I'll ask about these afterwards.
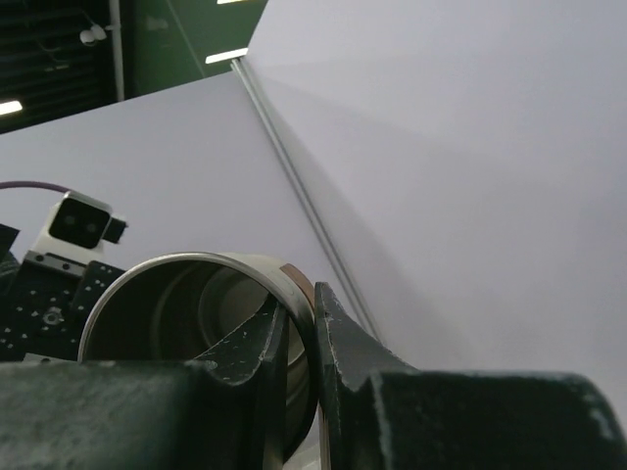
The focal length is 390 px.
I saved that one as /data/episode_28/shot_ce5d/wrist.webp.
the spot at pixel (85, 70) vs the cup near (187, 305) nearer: cup near (187, 305)
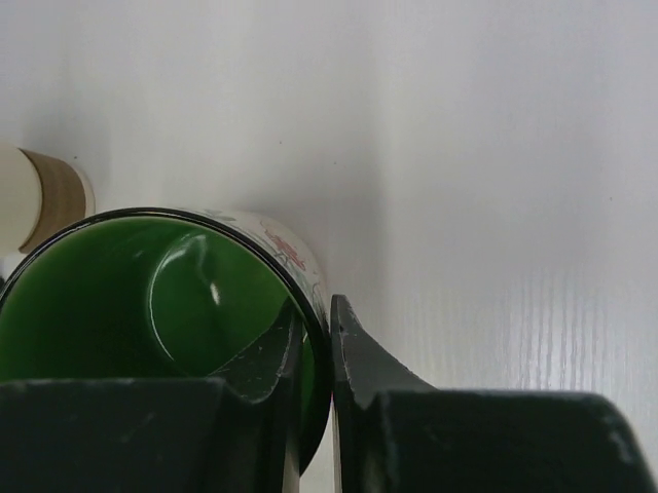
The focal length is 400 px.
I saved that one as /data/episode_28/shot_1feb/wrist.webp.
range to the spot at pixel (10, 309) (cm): 13
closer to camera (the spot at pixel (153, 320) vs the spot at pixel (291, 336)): spot at pixel (291, 336)
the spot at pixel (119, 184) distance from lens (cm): 26
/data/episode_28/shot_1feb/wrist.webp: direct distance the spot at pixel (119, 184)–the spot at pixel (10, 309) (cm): 16
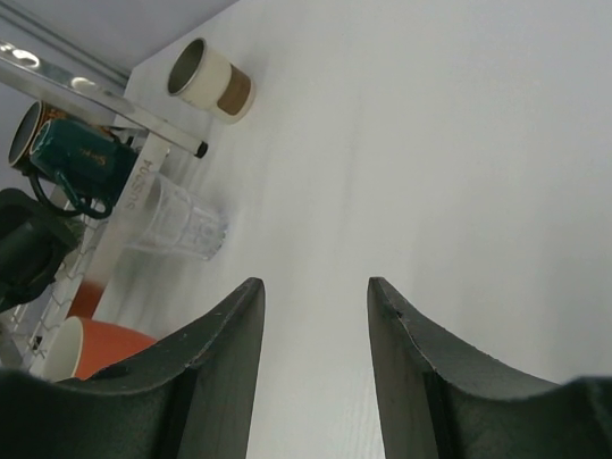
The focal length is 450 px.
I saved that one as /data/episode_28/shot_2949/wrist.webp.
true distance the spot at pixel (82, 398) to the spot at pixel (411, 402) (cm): 6
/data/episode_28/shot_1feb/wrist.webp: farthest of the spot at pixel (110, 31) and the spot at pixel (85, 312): spot at pixel (110, 31)
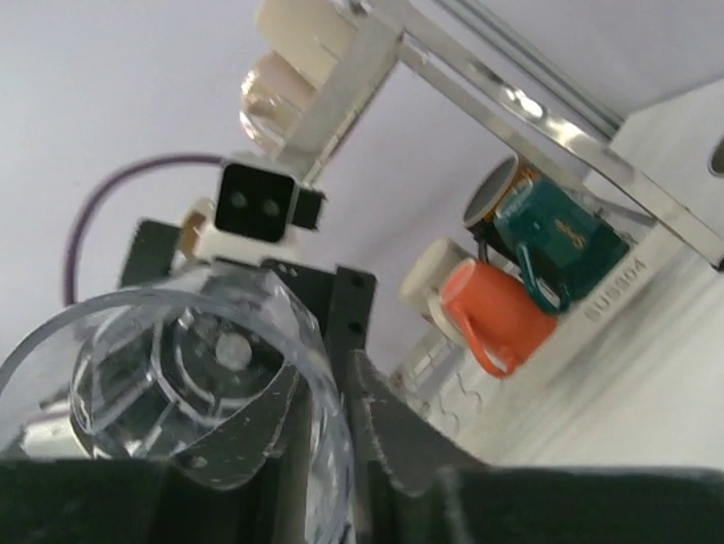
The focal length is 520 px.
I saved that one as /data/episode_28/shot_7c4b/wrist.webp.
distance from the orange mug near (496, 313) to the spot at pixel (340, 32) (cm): 30
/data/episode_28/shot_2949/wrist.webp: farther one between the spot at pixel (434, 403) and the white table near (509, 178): white table near (509, 178)
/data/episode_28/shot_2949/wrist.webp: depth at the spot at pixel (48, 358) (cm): 46
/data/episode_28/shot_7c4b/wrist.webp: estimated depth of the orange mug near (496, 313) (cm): 52
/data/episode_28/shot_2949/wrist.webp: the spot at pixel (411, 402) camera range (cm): 8
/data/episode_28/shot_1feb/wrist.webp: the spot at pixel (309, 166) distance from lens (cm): 23
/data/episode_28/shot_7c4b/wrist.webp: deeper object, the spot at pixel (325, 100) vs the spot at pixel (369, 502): spot at pixel (325, 100)
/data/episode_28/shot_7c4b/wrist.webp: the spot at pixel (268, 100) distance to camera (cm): 54
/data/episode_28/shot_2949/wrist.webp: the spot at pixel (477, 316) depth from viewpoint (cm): 28
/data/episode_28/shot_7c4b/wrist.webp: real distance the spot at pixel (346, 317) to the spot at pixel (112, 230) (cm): 68
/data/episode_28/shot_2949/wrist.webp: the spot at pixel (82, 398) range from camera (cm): 4
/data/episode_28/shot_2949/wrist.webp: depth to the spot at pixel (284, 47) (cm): 55
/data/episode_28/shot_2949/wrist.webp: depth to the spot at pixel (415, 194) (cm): 34
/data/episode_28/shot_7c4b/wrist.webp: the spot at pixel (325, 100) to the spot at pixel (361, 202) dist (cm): 40
